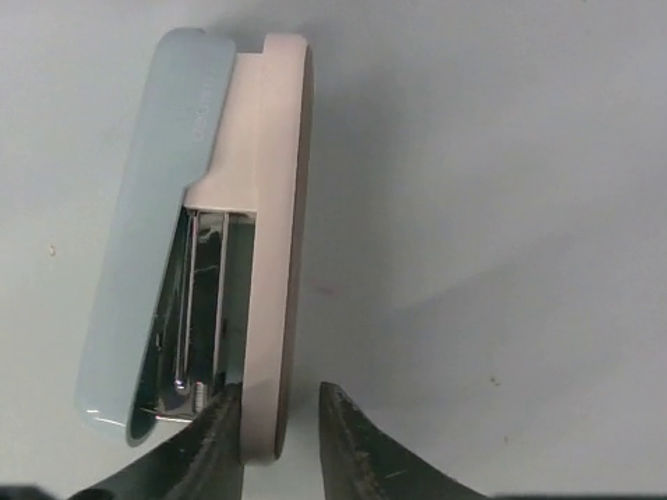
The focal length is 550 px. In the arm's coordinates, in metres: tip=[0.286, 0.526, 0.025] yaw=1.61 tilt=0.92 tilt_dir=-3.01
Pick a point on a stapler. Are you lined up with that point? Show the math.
Stapler: pixel (197, 293)
Where the gripper would land if lowered vertically: (281, 394)
Offset right in the image ~ -0.018 m
Offset up in the image ~ 0.027 m
Image right, in the arm's axes = (cos(yaw), sin(yaw)) = (cos(1.61), sin(1.61)) = (-0.039, 0.999)
Image up, in the arm's axes = (-sin(yaw), cos(yaw)) = (-0.999, -0.039)
Move = offset right * image right + offset up * image up = -0.018 * (-0.039, 0.999) + 0.027 * (-0.999, -0.039) = (-0.026, -0.019) m
New position = tip + move = (0.286, 0.526) + (-0.026, -0.019) = (0.260, 0.507) m
Distance to move = sqrt((-0.026)**2 + (-0.019)**2) = 0.032 m
Lined up (within 0.02 m)? 0.032 >= 0.02, so no
